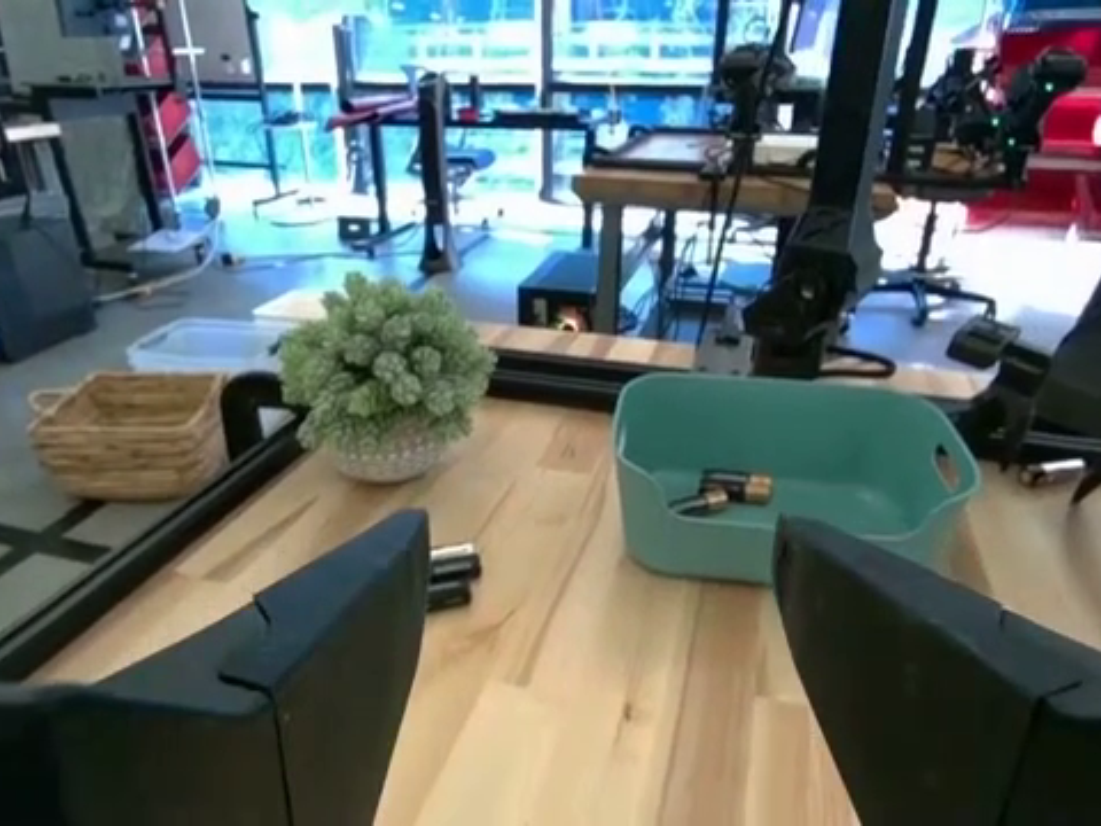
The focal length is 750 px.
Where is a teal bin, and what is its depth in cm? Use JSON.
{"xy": [863, 455], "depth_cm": 52.2}
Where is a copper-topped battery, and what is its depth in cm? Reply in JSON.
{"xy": [746, 485], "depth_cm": 52.0}
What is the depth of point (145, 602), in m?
0.433
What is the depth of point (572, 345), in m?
0.800
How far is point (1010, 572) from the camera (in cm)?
45.4
